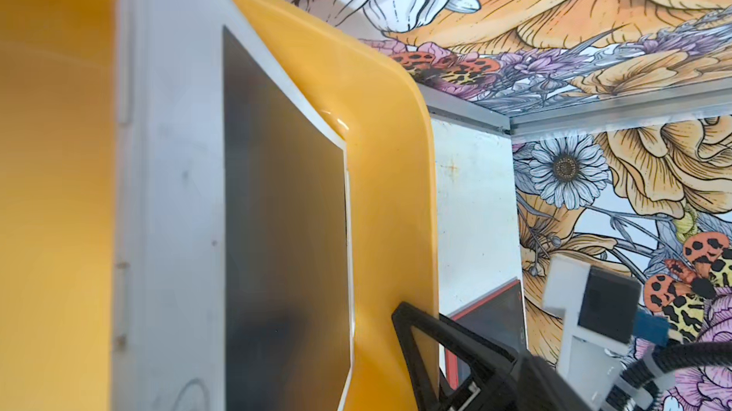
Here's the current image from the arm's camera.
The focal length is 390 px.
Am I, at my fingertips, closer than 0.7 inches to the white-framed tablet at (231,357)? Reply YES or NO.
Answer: NO
